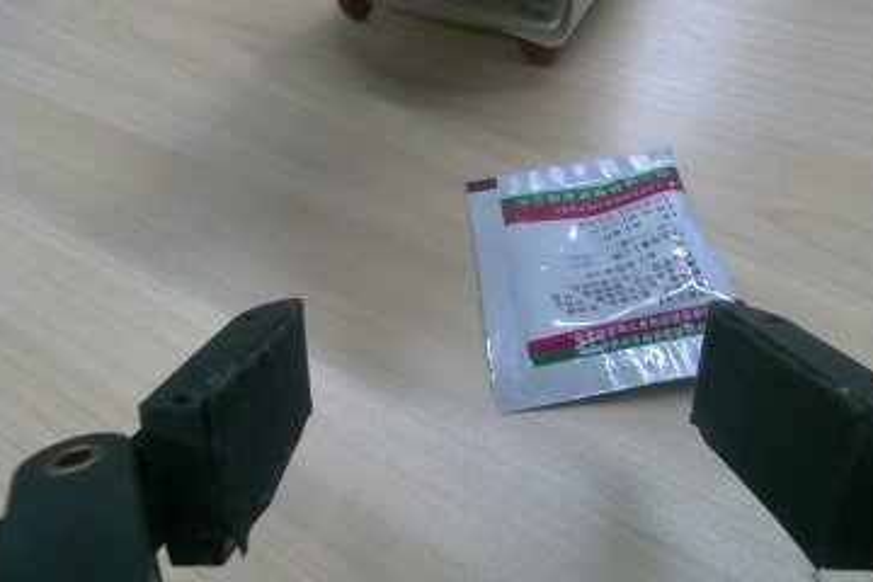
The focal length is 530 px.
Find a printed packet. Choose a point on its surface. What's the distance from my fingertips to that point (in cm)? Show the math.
Where the fingertips would meet: pixel (494, 321), depth: about 11.2 cm
Printed packet: pixel (602, 272), depth: about 15.0 cm
Forward = object depth - fingertip depth = 15.0 - 11.2 = 3.8 cm
Right of the fingertips: about 3.4 cm
Down from the fingertips: about -1.2 cm
Distance = sqrt(forward^2 + right^2 + down^2) = sqrt(3.8^2 + 3.4^2 + (-1.2)^2) = 5.2 cm
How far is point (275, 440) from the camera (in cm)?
7.9
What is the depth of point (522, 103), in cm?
20.7
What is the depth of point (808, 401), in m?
0.069
